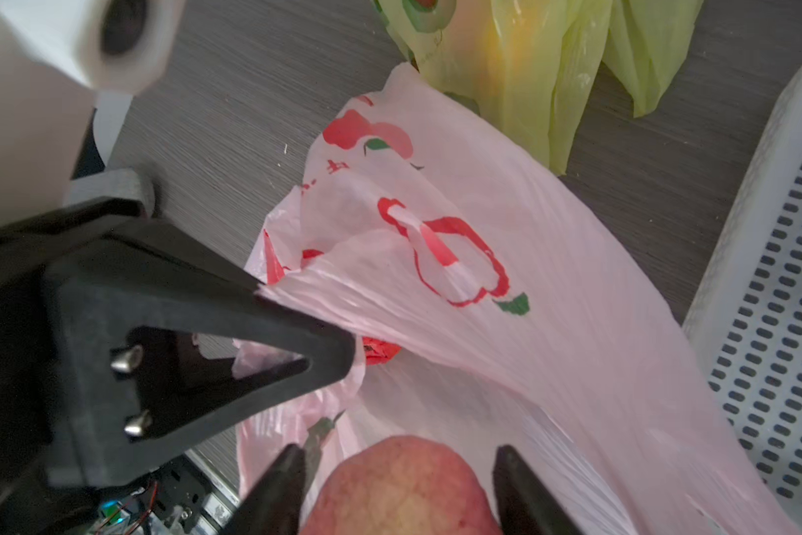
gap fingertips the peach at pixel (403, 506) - 2.1 centimeters
